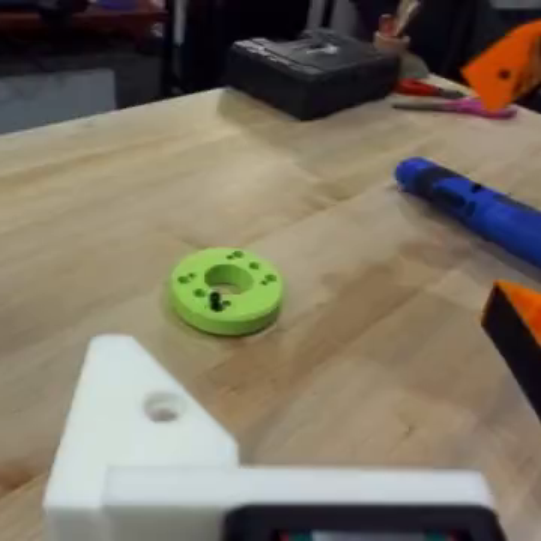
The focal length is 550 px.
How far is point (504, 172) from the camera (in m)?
0.691
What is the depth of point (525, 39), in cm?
36.3
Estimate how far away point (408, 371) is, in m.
0.396
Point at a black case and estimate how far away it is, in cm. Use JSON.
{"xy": [319, 74], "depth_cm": 72.0}
